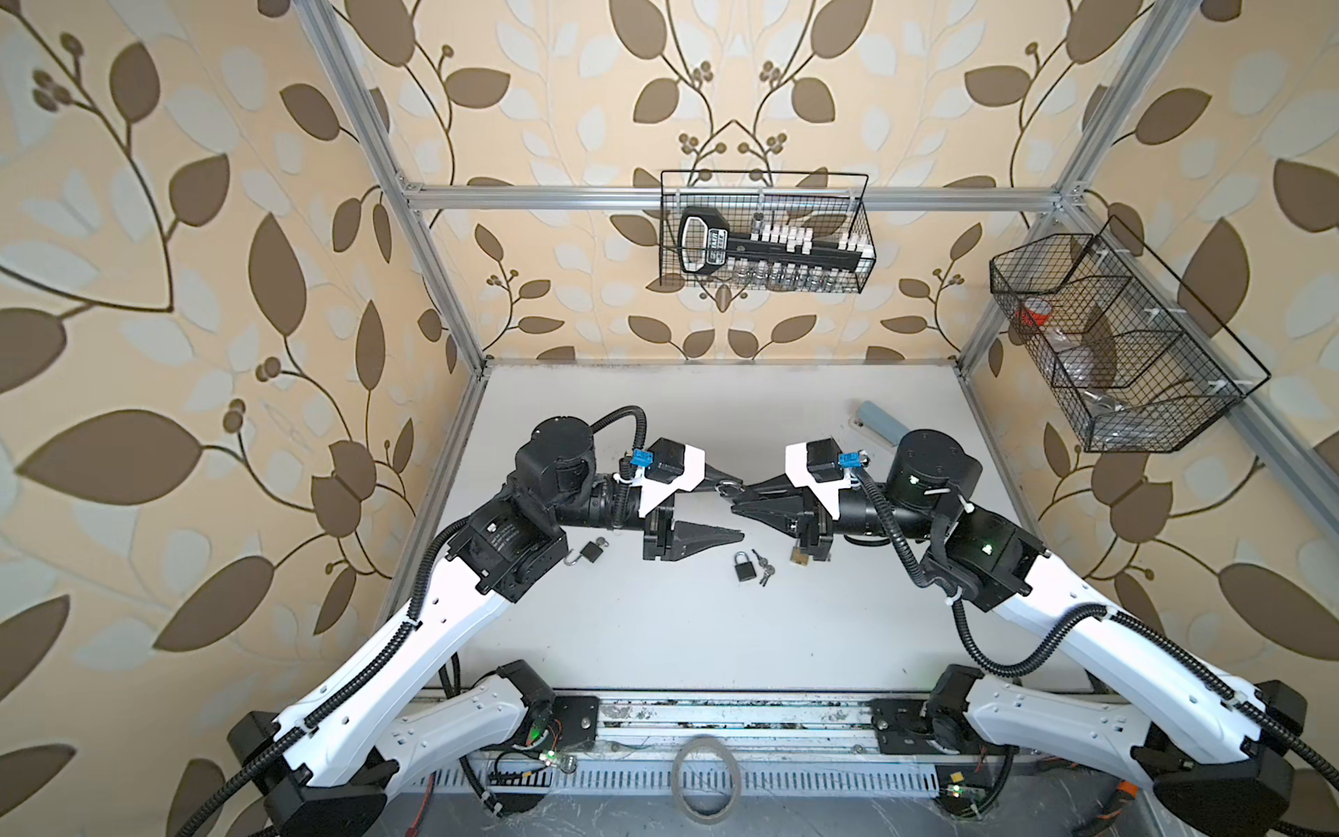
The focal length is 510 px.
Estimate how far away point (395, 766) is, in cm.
47.0
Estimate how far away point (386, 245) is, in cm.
93.2
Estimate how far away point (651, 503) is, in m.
0.508
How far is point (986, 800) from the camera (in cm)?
69.2
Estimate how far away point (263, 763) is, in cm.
37.4
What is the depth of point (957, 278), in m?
1.083
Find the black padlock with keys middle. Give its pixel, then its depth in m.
(745, 571), 0.898 m
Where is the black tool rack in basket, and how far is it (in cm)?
(706, 245), 86.4 cm
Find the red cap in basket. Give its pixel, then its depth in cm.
(1035, 312), 89.6 cm
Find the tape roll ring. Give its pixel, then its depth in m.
(718, 745), 0.751 m
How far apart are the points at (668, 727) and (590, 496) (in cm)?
46.6
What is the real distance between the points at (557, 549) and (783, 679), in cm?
50.2
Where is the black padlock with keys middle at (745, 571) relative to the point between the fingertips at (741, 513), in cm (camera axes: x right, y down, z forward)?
4.2, 17.1, 35.7
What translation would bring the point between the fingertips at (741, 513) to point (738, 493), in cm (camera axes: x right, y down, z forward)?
-0.4, -2.2, -0.8
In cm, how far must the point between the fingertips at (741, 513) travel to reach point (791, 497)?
5.6
